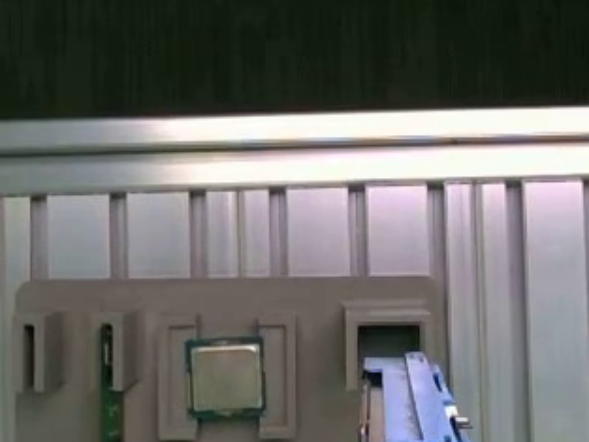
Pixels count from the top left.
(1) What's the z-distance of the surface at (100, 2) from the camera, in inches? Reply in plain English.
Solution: In this image, the depth of the surface at (100, 2) is roughly 47.6 in.
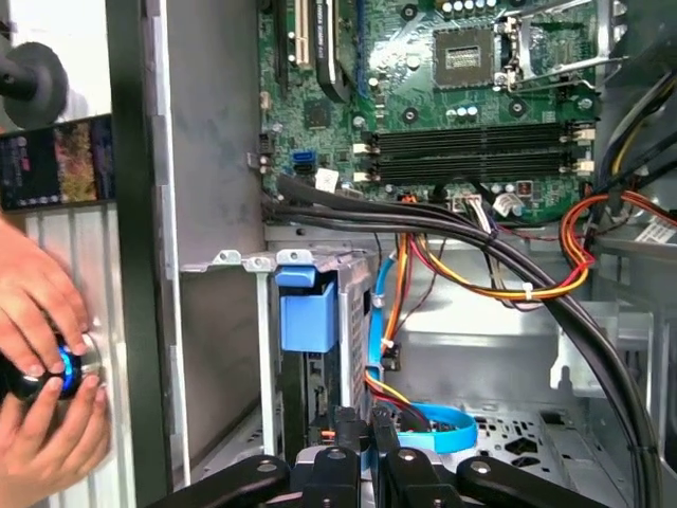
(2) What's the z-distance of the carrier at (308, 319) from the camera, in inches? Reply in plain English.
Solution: In this image, the depth of the carrier at (308, 319) is roughly 7.6 in.
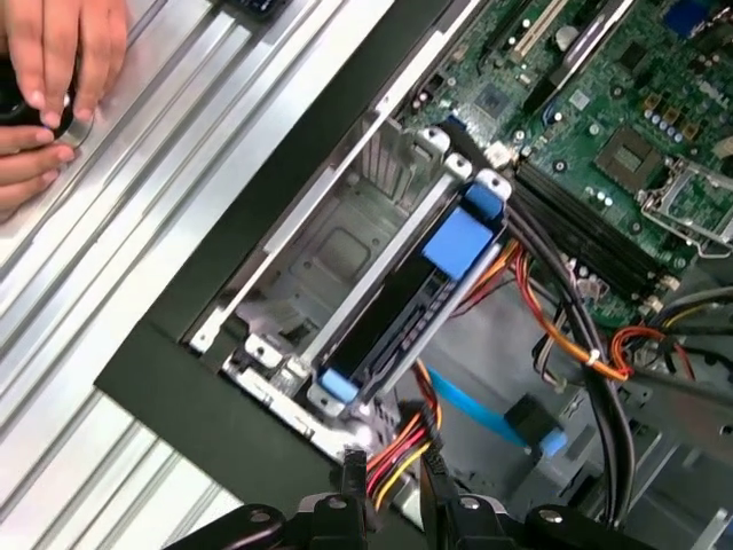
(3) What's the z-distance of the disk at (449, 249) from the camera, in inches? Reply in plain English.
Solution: In this image, the depth of the disk at (449, 249) is roughly 8.0 in.
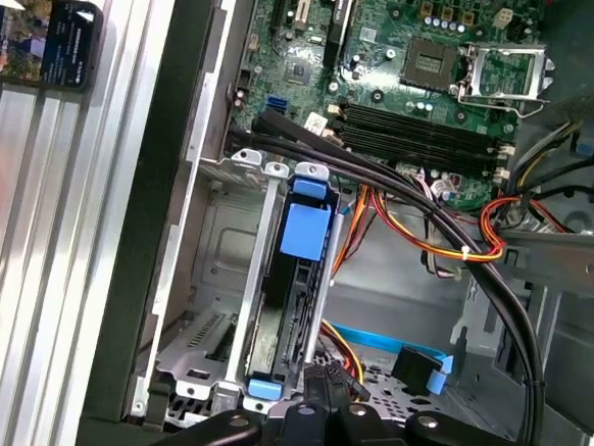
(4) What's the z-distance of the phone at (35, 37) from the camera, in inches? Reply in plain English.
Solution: In this image, the depth of the phone at (35, 37) is roughly 13.7 in.
